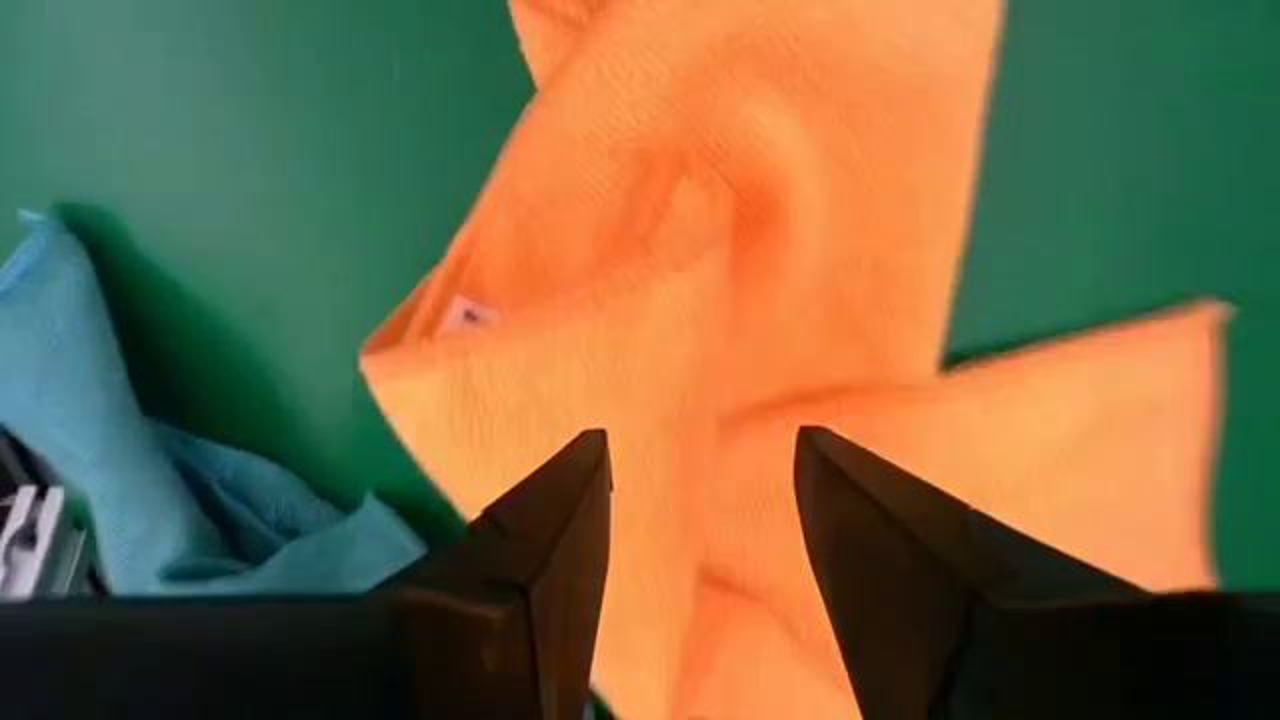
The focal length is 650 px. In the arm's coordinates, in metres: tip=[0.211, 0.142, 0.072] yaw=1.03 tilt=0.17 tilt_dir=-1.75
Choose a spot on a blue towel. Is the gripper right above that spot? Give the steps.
Blue towel: at (215, 527)
Spot straight below the gripper: (719, 327)
Offset right in the picture ≈ -0.149 m
Offset up in the picture ≈ -0.065 m
Picture right, in the arm's axes = (cos(yaw), sin(yaw)) = (cos(1.03), sin(1.03)) = (0.515, 0.857)
Picture up, in the arm's axes = (-sin(yaw), cos(yaw)) = (-0.857, 0.515)
Move = offset right × picture right + offset up × picture up = -0.149 × (0.515, 0.857) + (-0.065) × (-0.857, 0.515) = (-0.021, -0.161) m
Target = tip + move = (0.211, 0.142) + (-0.021, -0.161) = (0.190, -0.019) m
Length of the move = √((-0.021)² + (-0.161)²) = 0.162 m
Lined up (within 0.02 m)? 0.162 ≥ 0.02, so no
